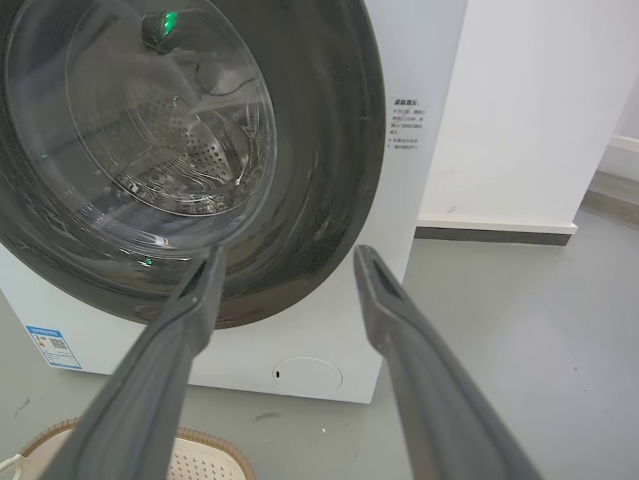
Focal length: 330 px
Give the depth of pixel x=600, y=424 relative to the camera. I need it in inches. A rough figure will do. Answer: 23 inches, roughly.
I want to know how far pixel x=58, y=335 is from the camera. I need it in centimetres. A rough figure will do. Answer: Roughly 52 centimetres.
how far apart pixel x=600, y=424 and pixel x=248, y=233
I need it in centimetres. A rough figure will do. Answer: About 67 centimetres apart.
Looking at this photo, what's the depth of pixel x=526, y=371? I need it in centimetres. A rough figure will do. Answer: Maybe 66 centimetres.
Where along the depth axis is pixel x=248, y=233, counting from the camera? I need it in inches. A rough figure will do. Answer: It's roughly 15 inches from the lens.
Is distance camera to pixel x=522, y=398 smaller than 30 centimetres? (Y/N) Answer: N
